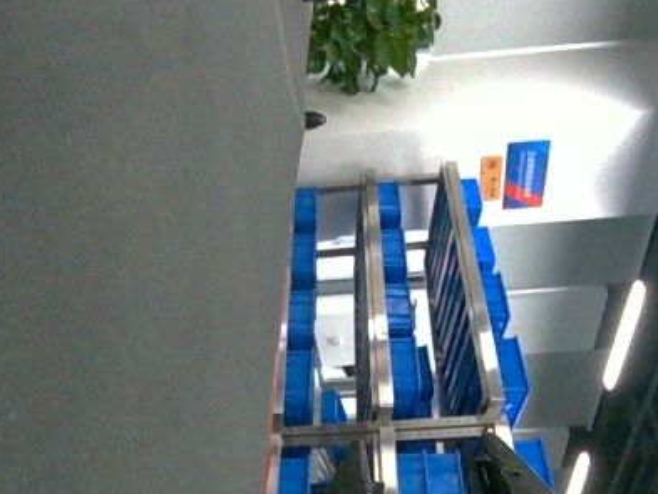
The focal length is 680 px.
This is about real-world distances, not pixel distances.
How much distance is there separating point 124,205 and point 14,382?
0.172 m

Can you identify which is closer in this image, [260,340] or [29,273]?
[29,273]

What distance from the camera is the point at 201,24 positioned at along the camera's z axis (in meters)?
0.661

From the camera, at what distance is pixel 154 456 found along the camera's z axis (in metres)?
0.451

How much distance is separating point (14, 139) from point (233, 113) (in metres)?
0.476

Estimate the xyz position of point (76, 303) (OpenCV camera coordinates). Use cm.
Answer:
(-13.0, 3.0, 35.2)

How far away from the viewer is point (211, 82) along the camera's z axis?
0.686m

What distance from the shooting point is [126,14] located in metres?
0.462

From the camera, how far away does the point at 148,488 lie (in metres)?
0.432

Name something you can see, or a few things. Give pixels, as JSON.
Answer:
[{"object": "steel rack", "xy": [377, 313]}, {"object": "blue sign", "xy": [528, 173]}]

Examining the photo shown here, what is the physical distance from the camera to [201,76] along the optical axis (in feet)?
2.134

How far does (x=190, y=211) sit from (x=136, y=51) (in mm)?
150

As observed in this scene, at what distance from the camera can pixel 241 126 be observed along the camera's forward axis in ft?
2.641

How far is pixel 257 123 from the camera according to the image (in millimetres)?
900

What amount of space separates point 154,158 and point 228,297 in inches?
9.35

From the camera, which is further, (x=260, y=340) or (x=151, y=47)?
(x=260, y=340)

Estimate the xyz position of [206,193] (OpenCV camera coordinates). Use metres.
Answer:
(-0.113, -0.049, 0.639)

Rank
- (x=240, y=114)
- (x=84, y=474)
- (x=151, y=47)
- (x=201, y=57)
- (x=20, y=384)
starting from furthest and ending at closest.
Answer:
(x=240, y=114) → (x=201, y=57) → (x=151, y=47) → (x=84, y=474) → (x=20, y=384)
